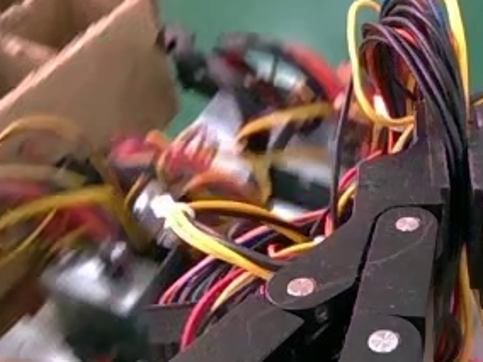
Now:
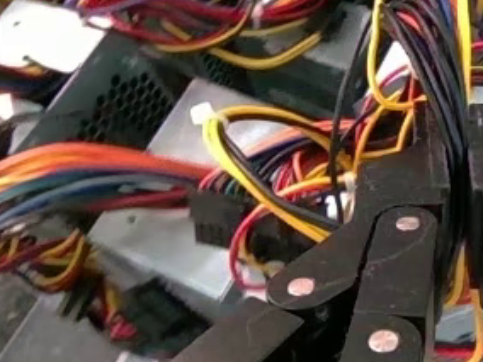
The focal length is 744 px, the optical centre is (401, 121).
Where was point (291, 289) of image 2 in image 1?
on the gripper
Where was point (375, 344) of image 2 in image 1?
on the gripper
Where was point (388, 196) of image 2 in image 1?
on the gripper
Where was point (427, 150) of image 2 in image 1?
on the gripper
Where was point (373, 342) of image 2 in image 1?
on the gripper
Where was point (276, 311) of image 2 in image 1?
on the gripper
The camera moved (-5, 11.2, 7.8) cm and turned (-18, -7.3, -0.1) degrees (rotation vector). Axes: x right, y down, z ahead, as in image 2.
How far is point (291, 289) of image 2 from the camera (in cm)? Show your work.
Match in image 1: it moves with the camera, so can't triangulate
Estimated depth ≈ 10.2 cm
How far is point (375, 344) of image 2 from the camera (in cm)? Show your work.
Match in image 1: it moves with the camera, so can't triangulate
Estimated depth ≈ 9.0 cm
